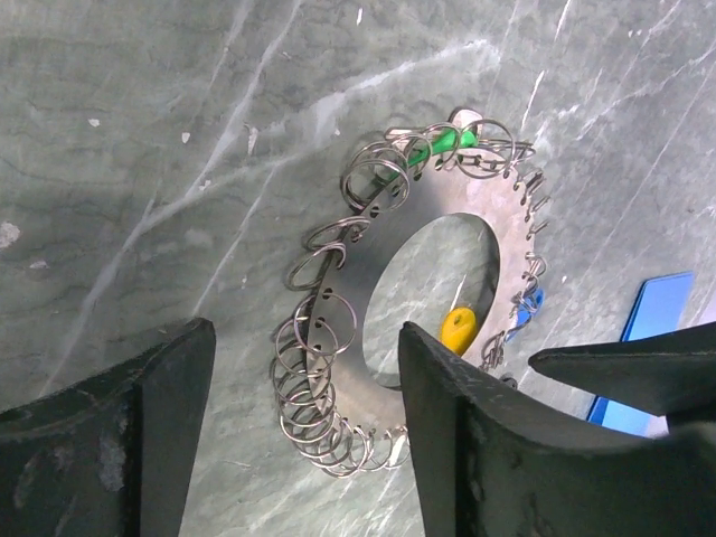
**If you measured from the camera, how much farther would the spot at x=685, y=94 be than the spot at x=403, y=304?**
Estimated 13.1cm.

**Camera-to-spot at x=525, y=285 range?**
I'd estimate 26.5cm.

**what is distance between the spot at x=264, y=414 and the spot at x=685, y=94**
The distance is about 35.6cm.

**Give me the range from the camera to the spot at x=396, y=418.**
The camera is 23.6cm from the spot at x=396, y=418.

